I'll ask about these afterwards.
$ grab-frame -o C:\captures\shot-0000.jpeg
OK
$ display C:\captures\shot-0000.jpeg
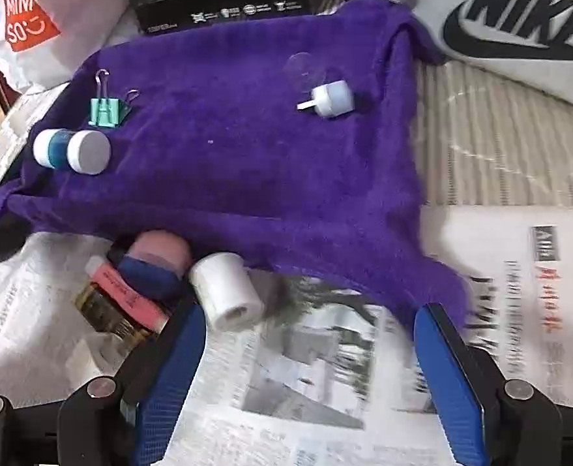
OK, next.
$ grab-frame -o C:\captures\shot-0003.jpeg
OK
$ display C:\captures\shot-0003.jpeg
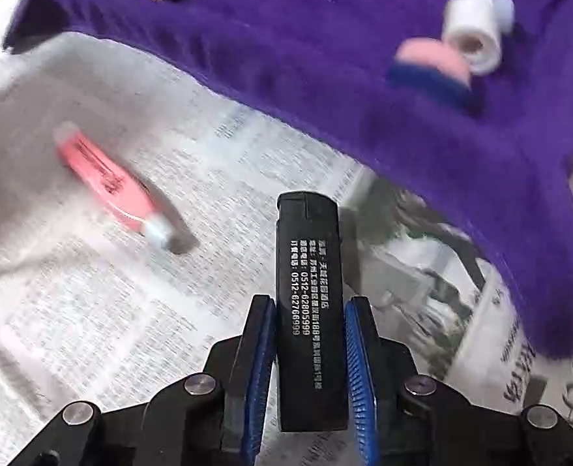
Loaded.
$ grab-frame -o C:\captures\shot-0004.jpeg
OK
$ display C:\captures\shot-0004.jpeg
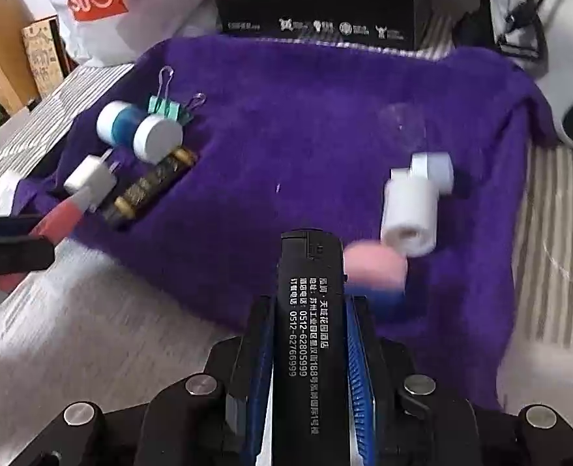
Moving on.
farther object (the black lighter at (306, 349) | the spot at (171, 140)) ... spot at (171, 140)
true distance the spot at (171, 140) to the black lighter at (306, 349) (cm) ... 21.7
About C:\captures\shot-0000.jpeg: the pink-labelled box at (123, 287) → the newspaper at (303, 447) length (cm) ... 13.8
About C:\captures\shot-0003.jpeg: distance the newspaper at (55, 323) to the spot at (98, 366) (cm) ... 2.6
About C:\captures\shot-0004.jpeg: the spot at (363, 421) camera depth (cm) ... 7.7
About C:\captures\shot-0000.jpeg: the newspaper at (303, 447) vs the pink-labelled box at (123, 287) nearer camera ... newspaper
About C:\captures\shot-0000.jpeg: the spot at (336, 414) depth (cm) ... 17.3
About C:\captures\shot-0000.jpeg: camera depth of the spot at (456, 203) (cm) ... 21.7
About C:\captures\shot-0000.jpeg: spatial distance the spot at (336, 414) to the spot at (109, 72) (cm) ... 38.9
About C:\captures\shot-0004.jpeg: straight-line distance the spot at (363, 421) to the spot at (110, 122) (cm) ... 28.9
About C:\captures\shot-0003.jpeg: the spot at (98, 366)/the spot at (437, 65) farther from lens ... spot at (437, 65)
